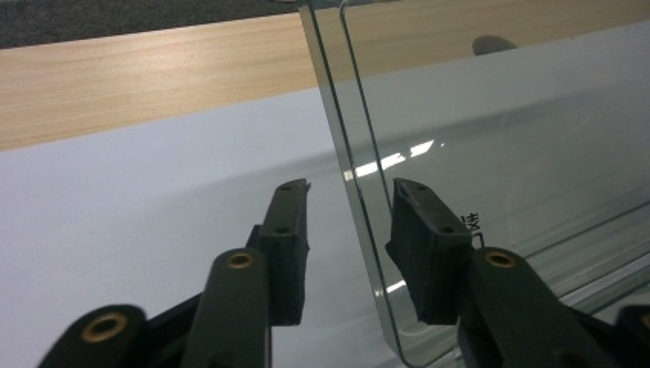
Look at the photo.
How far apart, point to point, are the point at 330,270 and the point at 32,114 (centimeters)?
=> It's about 19.1 centimeters.
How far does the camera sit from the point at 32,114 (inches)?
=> 7.4 inches from the camera.
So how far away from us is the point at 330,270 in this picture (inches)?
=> The depth is 5.9 inches.
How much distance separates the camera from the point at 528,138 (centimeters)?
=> The point at 528,138 sits about 20.9 centimeters away.
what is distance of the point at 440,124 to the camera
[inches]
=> It's 7.9 inches away.
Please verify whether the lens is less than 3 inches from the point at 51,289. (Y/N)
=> N.
